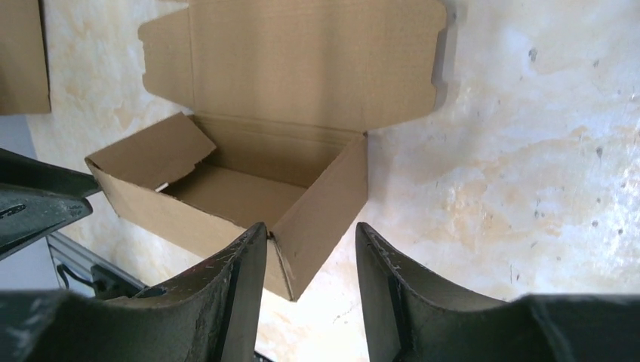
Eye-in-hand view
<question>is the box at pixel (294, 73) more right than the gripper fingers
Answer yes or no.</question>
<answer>no</answer>
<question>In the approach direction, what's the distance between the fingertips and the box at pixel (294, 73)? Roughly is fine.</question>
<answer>About 13 centimeters.</answer>
